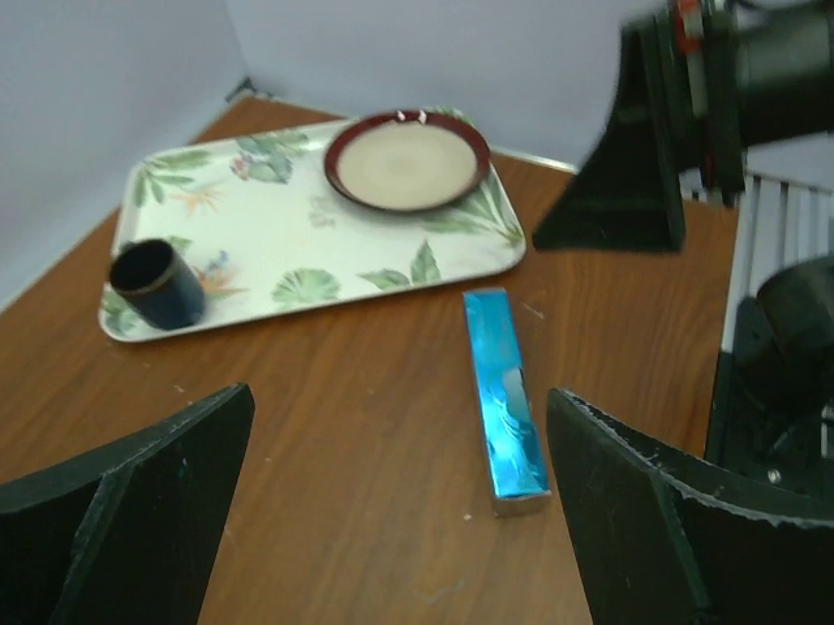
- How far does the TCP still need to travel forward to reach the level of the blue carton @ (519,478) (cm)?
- About 7.6 cm, forward only.
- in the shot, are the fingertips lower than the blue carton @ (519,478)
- No.
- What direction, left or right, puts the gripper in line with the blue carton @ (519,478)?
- From what I can see, right.
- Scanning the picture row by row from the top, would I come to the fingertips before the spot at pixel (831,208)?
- No.
